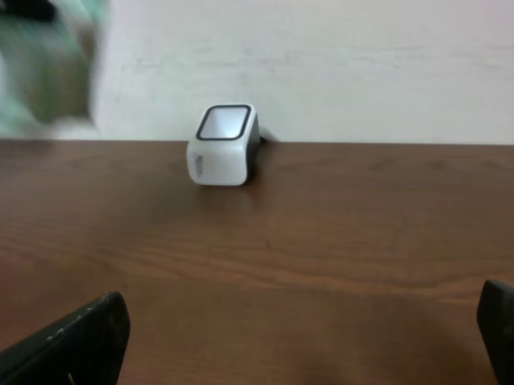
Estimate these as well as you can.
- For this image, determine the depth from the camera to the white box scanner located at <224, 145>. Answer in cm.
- ~47 centimetres
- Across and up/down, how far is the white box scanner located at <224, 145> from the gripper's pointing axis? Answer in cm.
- left by 10 centimetres / down by 7 centimetres
